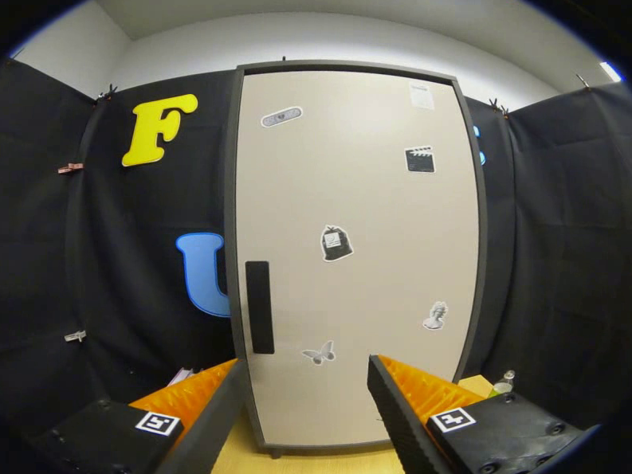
<question>How far does the camera sit from the shoe cabinet at (355, 256)?</question>
<answer>34.1 centimeters</answer>
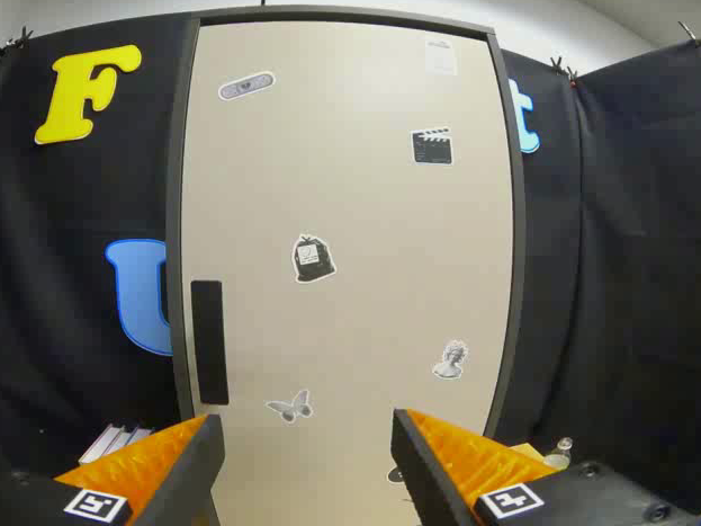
<question>How far does the camera sit from point (567, 421)?</question>
<answer>92.7 centimeters</answer>
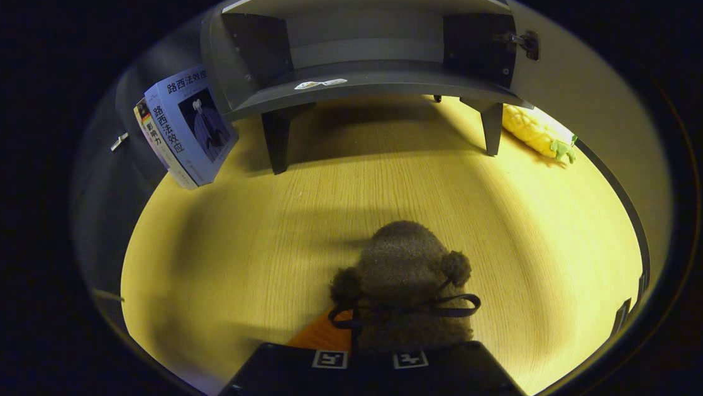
<question>How far does the camera sit from the plush corn cob at (535, 133)?</question>
<answer>23.1 centimeters</answer>
